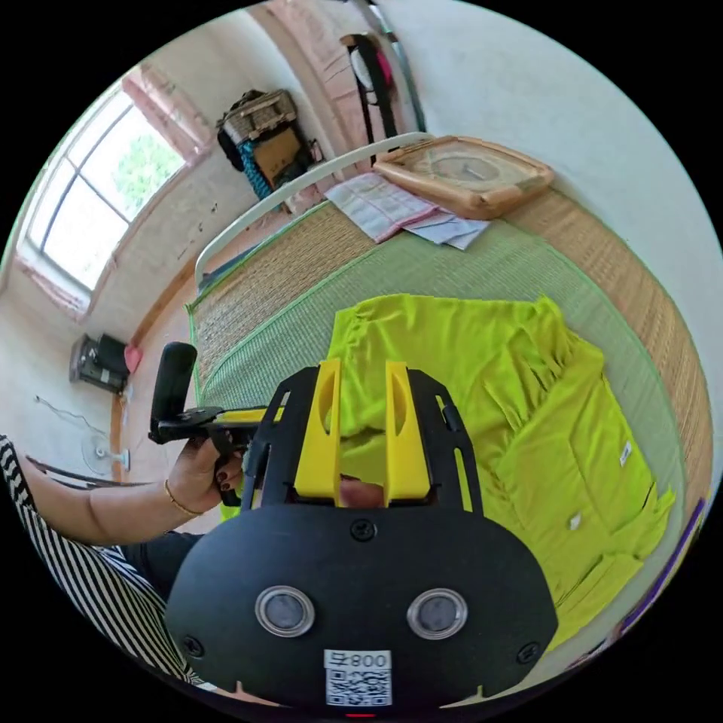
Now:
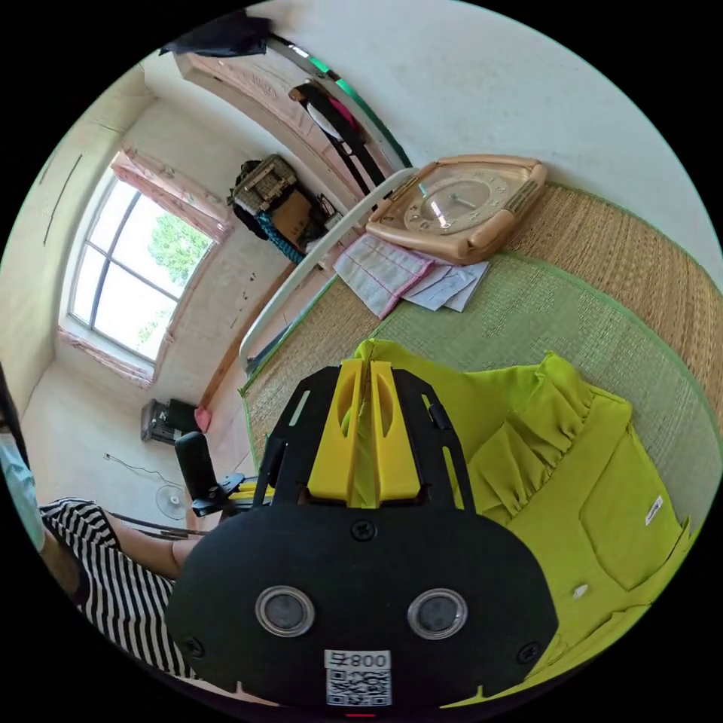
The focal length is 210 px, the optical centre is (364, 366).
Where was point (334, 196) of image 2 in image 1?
[327, 143]
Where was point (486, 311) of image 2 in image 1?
[485, 256]
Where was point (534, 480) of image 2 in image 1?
[532, 398]
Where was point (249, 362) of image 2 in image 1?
[204, 277]
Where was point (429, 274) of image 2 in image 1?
[433, 216]
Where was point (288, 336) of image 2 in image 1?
[259, 250]
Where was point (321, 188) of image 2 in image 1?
[317, 133]
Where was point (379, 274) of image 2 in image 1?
[381, 205]
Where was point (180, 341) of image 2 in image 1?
[123, 268]
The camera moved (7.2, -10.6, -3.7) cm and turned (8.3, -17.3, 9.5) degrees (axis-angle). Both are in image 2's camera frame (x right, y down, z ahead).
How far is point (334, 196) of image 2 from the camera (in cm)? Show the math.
In image 1: (327, 143)
Lens distortion: too large to triangulate
Estimated depth ≈ 138.2 cm
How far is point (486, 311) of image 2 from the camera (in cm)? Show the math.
In image 1: (485, 256)
Lens distortion: too large to triangulate
Estimated depth ≈ 30.0 cm
